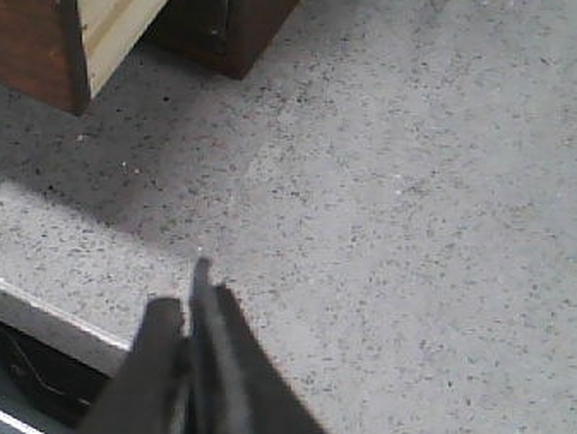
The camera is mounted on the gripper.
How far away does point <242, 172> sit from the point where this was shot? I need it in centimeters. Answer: 44.4
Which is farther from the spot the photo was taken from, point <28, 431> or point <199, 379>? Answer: point <28, 431>
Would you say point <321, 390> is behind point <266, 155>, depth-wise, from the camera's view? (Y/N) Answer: N
